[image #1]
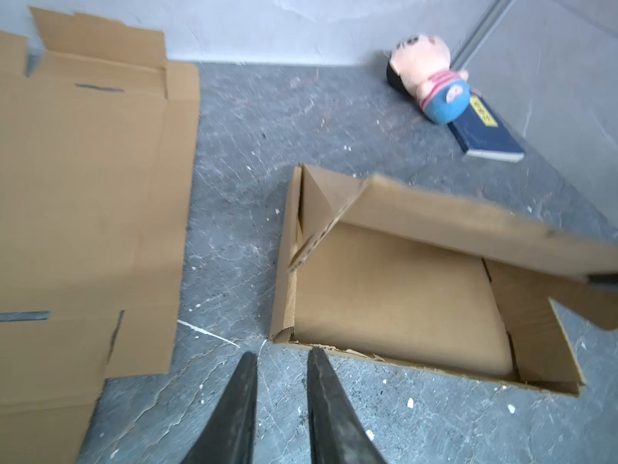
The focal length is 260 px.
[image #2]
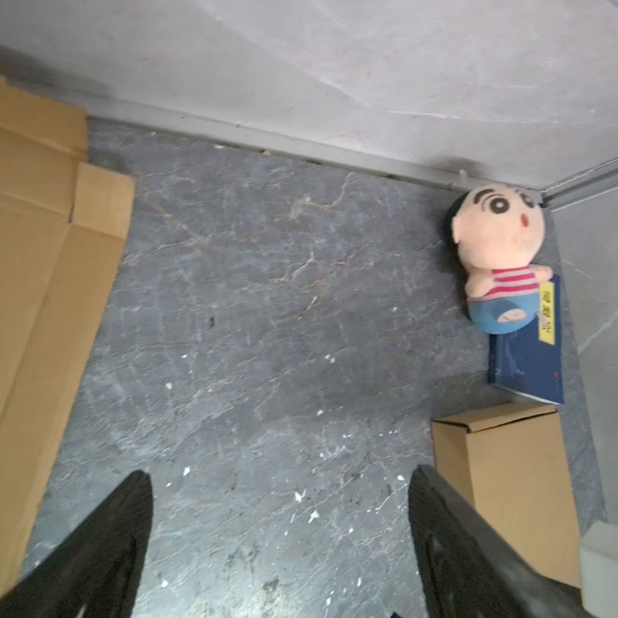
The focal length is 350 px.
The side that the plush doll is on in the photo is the right.
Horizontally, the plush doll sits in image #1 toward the right.
